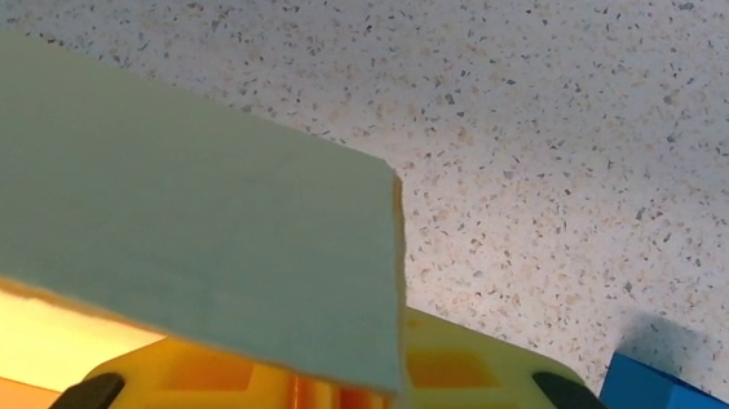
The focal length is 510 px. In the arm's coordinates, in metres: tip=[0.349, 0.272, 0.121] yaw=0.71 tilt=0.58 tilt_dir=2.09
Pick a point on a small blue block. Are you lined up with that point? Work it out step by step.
Small blue block: pixel (658, 405)
Spot straight below the gripper: (289, 249)
Offset right in the image ≈ 0.133 m
Offset up in the image ≈ -0.057 m
Image right, in the arm's axes = (cos(yaw), sin(yaw)) = (cos(0.71), sin(0.71)) = (0.758, 0.652)
Image up, in the arm's axes = (-sin(yaw), cos(yaw)) = (-0.652, 0.758)
Move = offset right × image right + offset up × image up = 0.133 × (0.758, 0.652) + (-0.057) × (-0.652, 0.758) = (0.138, 0.044) m
Goal = tip + move = (0.349, 0.272) + (0.138, 0.044) = (0.487, 0.316) m
Distance to move = √(0.138² + 0.044²) = 0.145 m
Lined up (within 0.02 m)? 0.145 ≥ 0.02, so no
